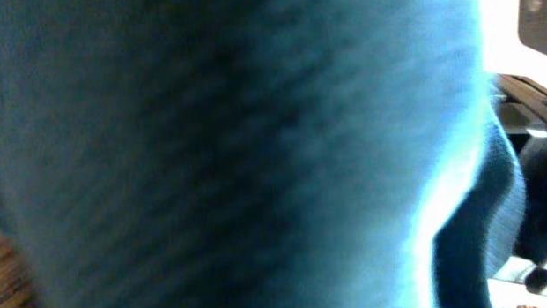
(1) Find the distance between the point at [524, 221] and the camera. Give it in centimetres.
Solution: 11.4 cm
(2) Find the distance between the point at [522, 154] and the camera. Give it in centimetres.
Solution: 11.0 cm
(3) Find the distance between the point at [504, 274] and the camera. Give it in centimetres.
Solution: 11.6 cm
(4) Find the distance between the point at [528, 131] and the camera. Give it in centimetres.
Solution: 10.5 cm
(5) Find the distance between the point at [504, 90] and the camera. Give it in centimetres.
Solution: 12.2 cm
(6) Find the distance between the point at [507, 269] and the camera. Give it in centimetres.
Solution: 11.5 cm
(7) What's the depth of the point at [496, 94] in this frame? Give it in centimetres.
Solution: 12.0 cm
